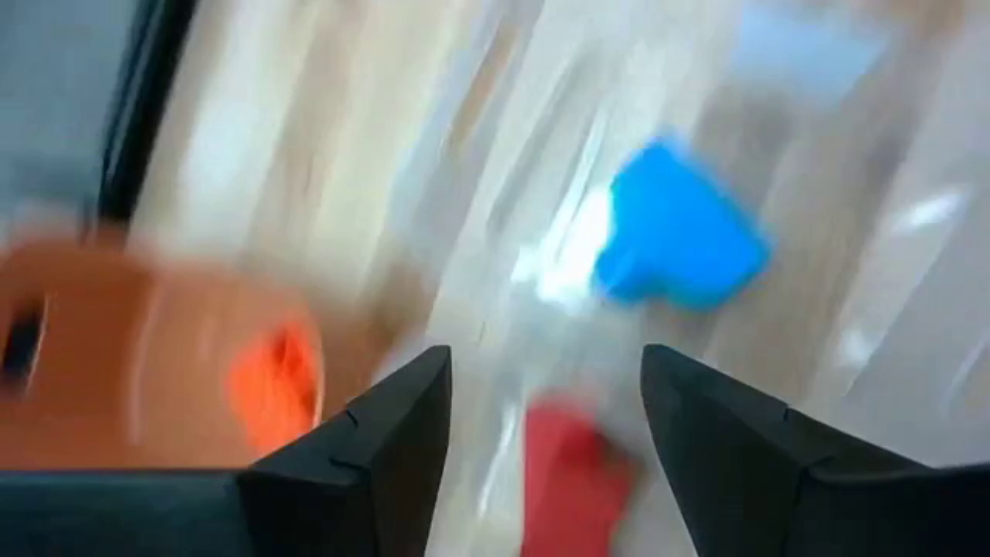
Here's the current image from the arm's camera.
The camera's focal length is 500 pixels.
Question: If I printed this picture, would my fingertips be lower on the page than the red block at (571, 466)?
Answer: No

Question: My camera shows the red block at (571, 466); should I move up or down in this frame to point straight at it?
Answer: down

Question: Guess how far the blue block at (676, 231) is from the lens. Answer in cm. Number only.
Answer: 18.8

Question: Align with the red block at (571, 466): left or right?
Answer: right

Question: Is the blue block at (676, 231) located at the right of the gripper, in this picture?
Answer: Yes

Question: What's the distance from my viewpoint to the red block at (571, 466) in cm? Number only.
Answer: 22.9

